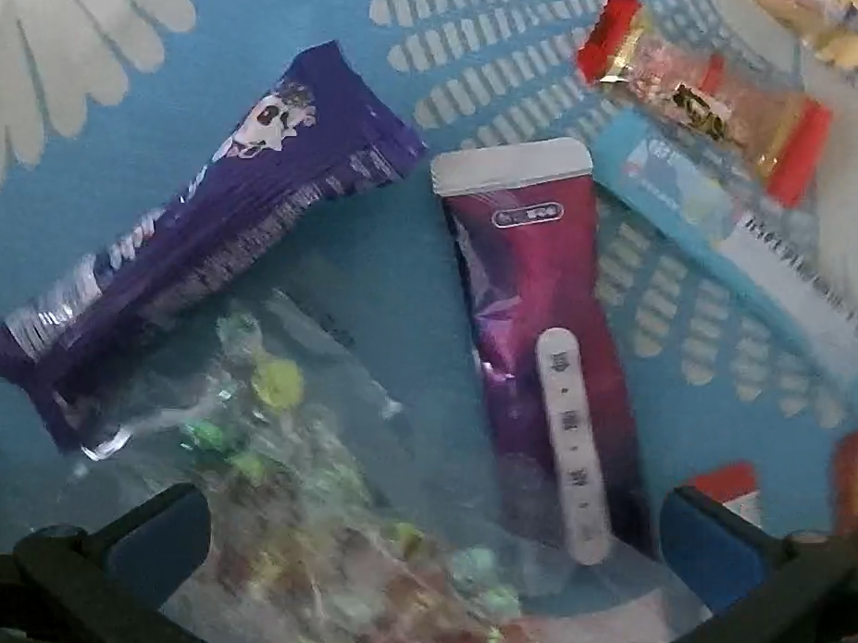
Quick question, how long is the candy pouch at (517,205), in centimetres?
10.5cm.
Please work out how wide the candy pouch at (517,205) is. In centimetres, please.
3.3cm.
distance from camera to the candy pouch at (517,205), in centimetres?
16.8cm.
